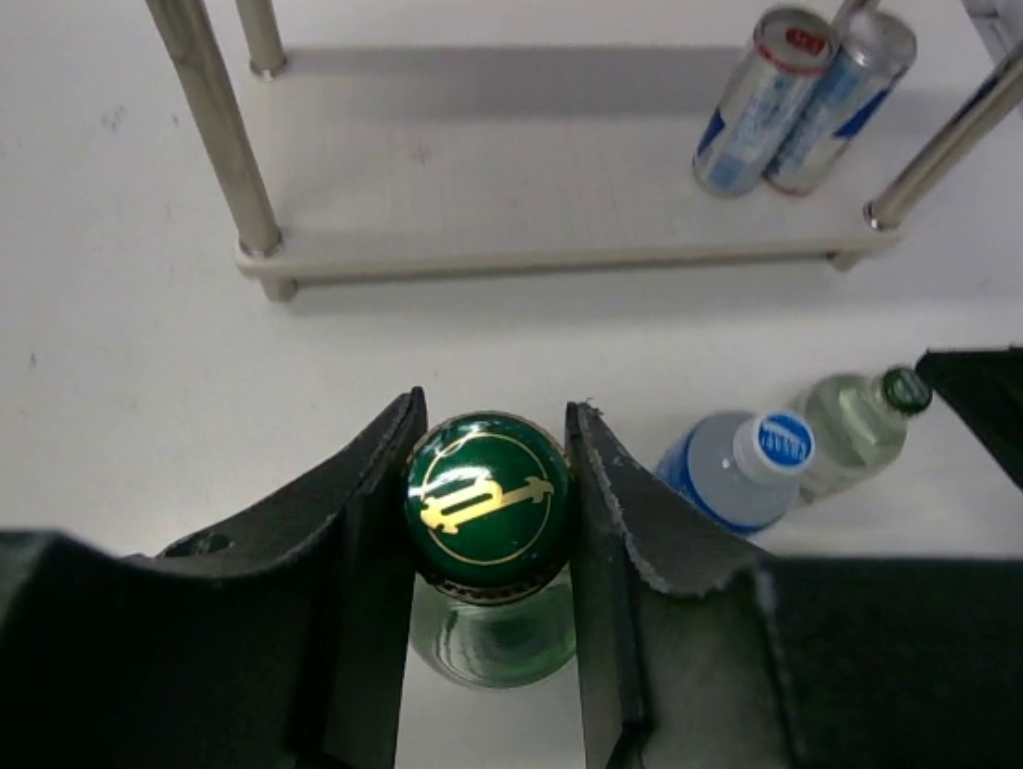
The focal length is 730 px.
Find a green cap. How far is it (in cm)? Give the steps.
Pixel: (903, 389)
Opposite edges: (885, 372), (923, 409)
Size in the image = √((923 - 885)² + (409 - 372)²) = 53 px
Actual size ≈ 2.7 cm
Depth = focal length × actual size / size in the image = 730 × 2.7 / 53 = 37.2 cm
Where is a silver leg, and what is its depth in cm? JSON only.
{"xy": [263, 61], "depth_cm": 53.7}
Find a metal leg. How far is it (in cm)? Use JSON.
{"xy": [911, 182], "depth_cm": 50.9}
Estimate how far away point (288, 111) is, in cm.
53.1
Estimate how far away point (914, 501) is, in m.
0.529
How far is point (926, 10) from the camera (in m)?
0.776
